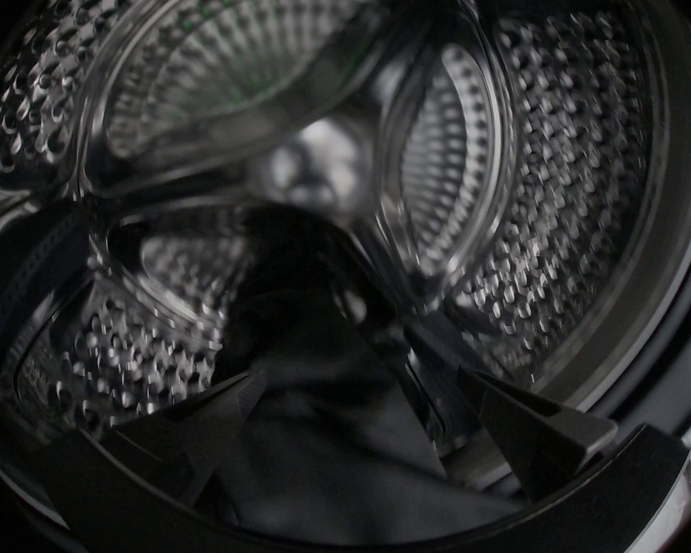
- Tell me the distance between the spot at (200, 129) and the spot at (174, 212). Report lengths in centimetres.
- roughly 7.6 centimetres
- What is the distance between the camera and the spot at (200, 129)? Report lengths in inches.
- 4.7 inches.
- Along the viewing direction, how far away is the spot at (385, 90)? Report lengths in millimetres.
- Around 125 millimetres.
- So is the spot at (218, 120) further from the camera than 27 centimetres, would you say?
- nope
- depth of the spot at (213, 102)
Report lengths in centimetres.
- Roughly 11.2 centimetres.
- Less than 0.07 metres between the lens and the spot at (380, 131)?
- nope
